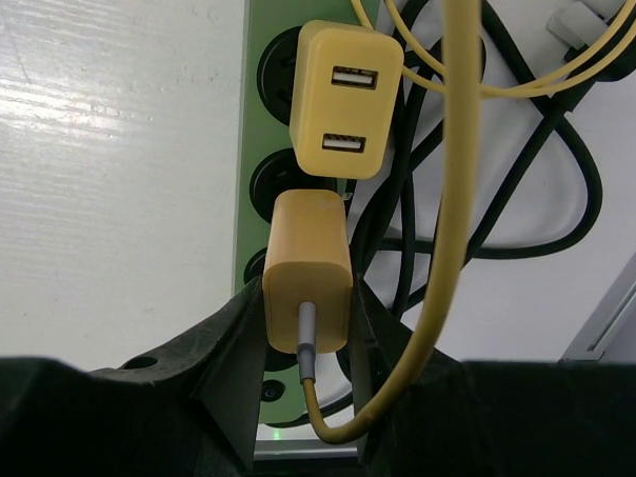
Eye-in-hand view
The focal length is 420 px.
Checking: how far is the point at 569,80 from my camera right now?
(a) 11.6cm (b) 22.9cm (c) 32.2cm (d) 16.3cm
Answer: (d) 16.3cm
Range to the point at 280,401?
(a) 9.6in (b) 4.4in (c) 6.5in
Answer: (a) 9.6in
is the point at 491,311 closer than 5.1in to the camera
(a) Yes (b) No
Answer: (b) No
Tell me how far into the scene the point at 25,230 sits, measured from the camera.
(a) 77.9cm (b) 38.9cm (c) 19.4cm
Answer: (c) 19.4cm
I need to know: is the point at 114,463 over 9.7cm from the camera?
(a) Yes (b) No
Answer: (b) No
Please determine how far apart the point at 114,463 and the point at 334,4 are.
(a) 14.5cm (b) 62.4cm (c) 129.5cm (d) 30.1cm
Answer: (a) 14.5cm
